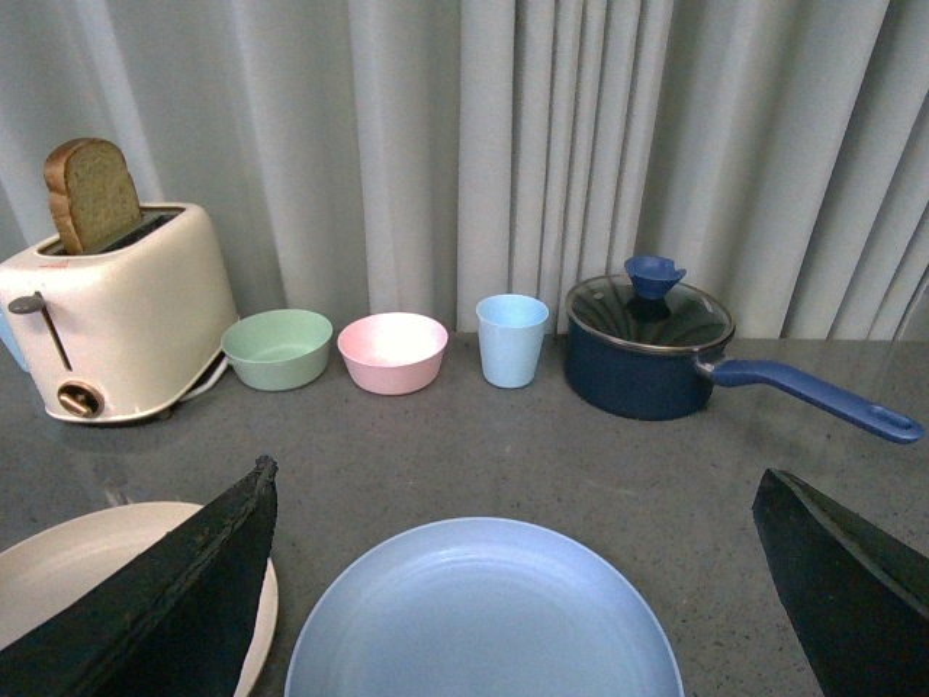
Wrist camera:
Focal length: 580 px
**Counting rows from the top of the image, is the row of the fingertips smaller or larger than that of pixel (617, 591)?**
Smaller.

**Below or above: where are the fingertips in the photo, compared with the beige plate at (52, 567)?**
Above.

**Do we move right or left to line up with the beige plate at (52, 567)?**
Left.

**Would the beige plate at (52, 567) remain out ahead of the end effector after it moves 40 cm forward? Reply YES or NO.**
NO.

